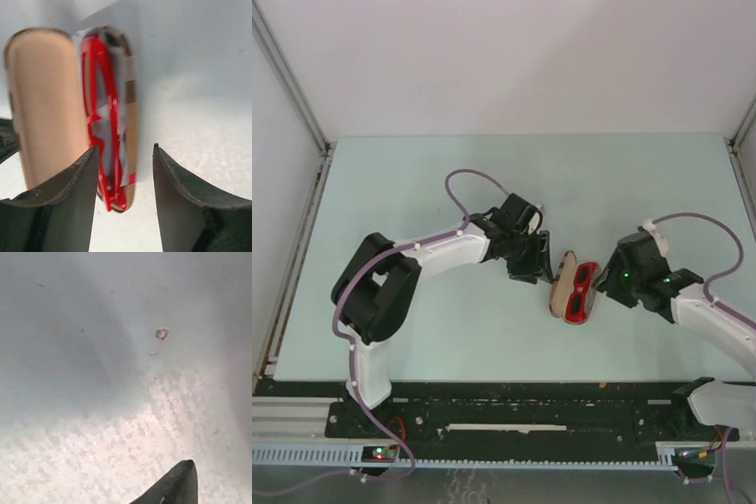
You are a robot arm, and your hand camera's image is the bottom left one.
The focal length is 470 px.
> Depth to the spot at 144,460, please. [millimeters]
About 175 mm.
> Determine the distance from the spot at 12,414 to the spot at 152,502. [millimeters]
About 65 mm.
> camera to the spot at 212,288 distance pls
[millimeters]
About 156 mm.
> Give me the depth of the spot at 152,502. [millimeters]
About 106 mm.
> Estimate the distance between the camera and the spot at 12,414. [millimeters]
About 156 mm.
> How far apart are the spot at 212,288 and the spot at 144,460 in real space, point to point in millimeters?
About 67 mm.
